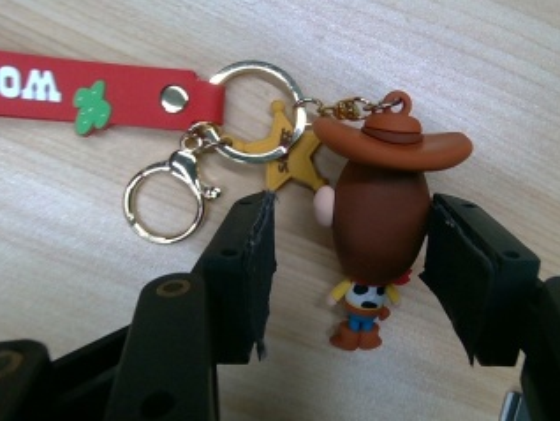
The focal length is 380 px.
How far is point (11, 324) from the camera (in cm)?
10.9
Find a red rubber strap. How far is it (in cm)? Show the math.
Position in the image: (2, 83)
Edges: (79, 132), (87, 62)
Size in pixels = √((87 − 79)² + (132 − 62)²) = 70 px
Actual size ≈ 1.9 cm
Distance from the camera = focal length × actual size ÷ size in pixels = 380 × 1.9 ÷ 70 = 10.3 cm
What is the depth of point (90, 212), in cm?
11.0
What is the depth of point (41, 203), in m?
0.108
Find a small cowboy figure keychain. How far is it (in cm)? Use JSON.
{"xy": [374, 212], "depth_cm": 8.8}
